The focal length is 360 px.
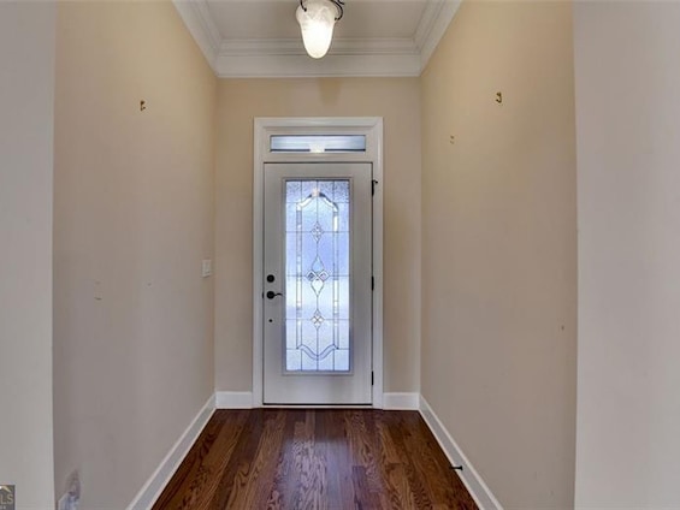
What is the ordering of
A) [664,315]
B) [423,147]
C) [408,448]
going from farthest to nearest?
[423,147] → [408,448] → [664,315]

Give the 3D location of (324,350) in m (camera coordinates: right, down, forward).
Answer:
(-0.13, 0.76, 2.90)

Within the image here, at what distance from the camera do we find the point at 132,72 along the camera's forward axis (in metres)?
1.57

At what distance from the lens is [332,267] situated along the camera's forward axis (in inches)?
113

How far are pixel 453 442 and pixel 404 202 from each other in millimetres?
1675

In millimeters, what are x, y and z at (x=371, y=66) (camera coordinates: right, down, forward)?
(238, -1460, 2831)

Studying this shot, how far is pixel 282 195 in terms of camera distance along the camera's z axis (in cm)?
286

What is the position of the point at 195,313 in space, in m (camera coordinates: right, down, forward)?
(-0.97, 0.39, 2.39)

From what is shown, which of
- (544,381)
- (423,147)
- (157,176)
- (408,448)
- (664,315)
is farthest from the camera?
(423,147)

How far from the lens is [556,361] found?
1278mm

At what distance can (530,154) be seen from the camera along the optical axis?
1.43 m

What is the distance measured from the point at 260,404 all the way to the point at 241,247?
1.26 metres

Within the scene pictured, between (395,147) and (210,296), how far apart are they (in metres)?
1.84

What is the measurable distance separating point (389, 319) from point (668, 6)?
8.21 feet

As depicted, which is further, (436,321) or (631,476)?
(436,321)

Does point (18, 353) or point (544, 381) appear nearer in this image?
point (18, 353)

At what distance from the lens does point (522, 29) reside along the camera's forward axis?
145 cm

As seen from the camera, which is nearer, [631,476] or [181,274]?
[631,476]

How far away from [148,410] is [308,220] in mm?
1680

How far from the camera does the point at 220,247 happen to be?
2.84 metres

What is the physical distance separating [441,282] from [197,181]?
1.77 meters

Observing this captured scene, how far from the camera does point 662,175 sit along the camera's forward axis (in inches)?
21.3

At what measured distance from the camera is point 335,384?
2.90m
